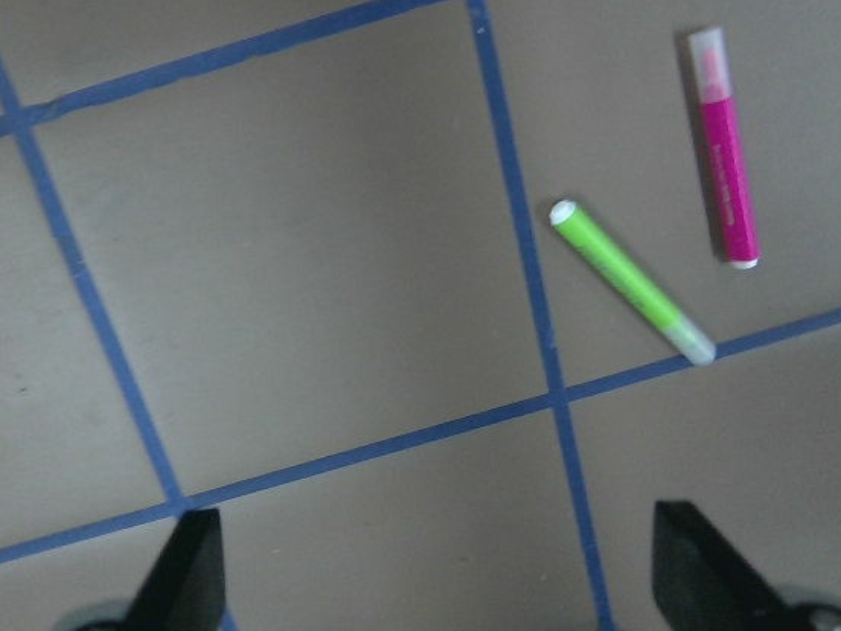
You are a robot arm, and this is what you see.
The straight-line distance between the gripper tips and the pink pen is 277 millimeters.
